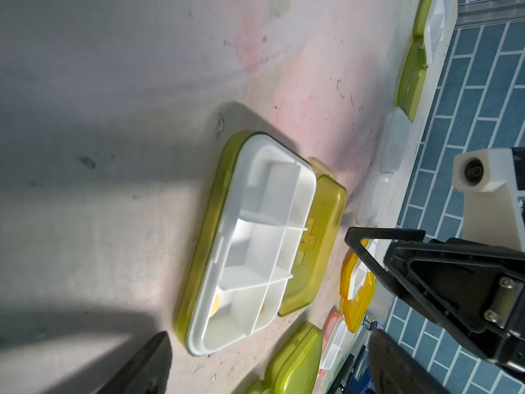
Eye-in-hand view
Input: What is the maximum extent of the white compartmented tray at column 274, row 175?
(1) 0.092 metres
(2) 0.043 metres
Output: 1
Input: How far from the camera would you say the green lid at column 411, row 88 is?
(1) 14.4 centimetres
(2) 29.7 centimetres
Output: 2
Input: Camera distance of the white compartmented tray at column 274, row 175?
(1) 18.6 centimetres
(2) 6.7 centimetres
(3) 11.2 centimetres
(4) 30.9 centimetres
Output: 3
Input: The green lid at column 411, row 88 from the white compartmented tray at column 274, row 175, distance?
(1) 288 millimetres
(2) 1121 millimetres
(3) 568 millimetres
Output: 1
